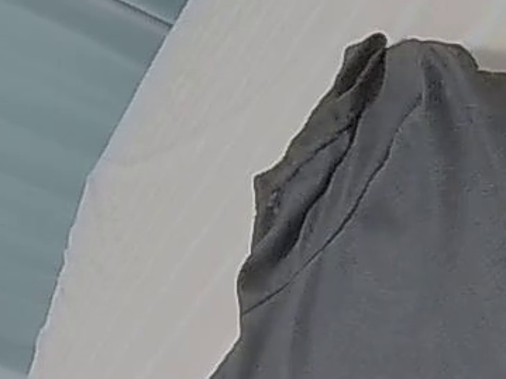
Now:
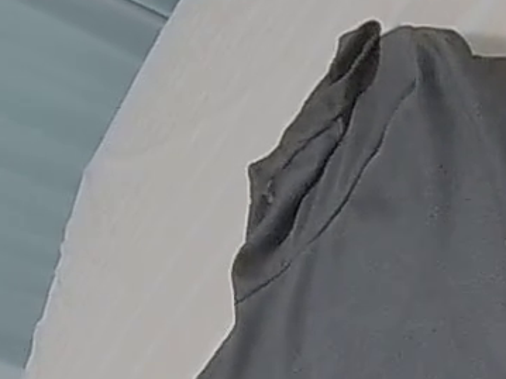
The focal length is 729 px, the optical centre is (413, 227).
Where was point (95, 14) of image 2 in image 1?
[96, 20]
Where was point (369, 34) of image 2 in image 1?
[375, 47]
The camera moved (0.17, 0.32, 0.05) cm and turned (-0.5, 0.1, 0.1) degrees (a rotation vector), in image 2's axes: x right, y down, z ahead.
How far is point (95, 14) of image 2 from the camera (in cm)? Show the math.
Match in image 1: (96, 20)
Lens distortion: too large to triangulate
Estimated depth ≈ 165.8 cm
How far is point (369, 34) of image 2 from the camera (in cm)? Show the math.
Match in image 1: (375, 47)
Lens distortion: small
With the camera's turn undone = (375, 47) rotated by (0.5, -0.1, -0.1) degrees = (373, 40)
Disparity in y = 40 − 34 = 6 px, too small to triangulate
Estimated depth ≈ 37.0 cm
